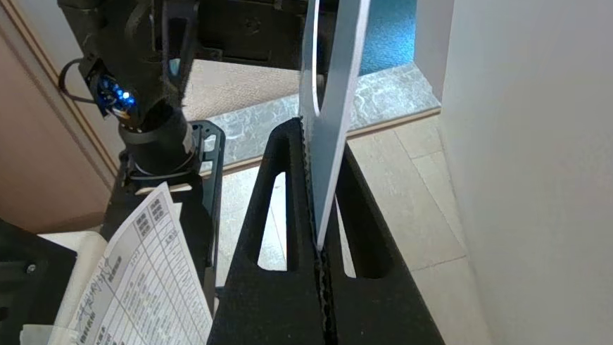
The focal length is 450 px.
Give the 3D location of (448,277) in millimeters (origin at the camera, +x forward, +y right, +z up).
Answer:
(1033, 308, -231)

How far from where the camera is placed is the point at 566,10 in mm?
520

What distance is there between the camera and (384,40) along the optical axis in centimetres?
162.4

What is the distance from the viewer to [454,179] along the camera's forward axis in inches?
45.85

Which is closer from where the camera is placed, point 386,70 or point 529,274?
point 529,274

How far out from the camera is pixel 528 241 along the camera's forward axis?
2.297ft

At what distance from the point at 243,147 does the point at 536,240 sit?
0.857 m

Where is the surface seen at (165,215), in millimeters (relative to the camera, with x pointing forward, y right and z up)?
(328, -105, -32)

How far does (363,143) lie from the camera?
1.338 m

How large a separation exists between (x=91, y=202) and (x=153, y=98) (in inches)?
31.15

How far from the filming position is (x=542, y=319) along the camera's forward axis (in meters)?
0.681

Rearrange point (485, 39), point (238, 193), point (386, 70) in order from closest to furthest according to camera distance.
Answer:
point (485, 39)
point (238, 193)
point (386, 70)

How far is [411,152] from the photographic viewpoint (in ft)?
4.194

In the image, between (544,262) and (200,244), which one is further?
(544,262)

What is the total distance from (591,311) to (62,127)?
39.71 inches

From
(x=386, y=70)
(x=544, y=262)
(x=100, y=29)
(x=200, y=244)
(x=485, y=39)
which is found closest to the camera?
(x=100, y=29)

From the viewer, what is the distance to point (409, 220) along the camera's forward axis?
1146 mm

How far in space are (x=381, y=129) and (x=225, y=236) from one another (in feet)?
1.798

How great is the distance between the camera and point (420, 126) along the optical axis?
1333 millimetres

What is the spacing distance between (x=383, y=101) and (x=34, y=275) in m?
1.268

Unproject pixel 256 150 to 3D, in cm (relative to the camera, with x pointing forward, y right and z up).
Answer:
(132.9, -15.0, 6.5)

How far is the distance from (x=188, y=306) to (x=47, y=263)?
0.556 feet

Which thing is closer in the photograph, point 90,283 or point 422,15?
point 90,283
